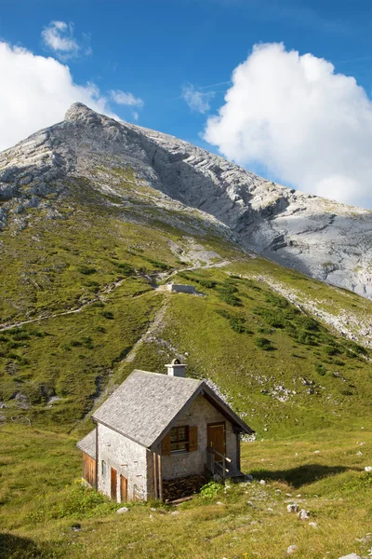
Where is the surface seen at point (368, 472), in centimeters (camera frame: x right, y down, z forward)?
(1127, 1190, 2509)

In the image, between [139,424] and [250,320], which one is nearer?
[139,424]

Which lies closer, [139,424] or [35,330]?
[139,424]

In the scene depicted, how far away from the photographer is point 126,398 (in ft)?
96.6

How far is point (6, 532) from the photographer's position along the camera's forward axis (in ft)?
64.8

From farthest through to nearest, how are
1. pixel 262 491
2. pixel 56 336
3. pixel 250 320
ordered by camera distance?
pixel 250 320, pixel 56 336, pixel 262 491

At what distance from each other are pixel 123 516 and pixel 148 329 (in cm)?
5062

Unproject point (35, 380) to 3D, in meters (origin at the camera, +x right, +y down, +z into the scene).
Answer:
(-19.85, 13.34, 53.78)

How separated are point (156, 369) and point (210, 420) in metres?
34.0

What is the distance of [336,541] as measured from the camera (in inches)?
531

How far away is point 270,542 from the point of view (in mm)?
14703

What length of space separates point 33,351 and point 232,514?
158ft

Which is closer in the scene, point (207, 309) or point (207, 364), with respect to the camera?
point (207, 364)

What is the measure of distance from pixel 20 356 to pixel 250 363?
33894 mm

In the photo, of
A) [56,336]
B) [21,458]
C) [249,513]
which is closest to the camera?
[249,513]

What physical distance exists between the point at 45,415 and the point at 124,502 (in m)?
27.3

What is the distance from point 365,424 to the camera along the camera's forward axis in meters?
49.2

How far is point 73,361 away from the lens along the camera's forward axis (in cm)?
5916

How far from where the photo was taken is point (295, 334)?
75750 millimetres

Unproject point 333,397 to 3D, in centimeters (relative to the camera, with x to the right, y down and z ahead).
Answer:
(2020, 1612, 5575)

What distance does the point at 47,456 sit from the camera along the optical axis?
3653cm

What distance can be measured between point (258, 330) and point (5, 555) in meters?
61.8

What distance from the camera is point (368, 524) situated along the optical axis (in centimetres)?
1519
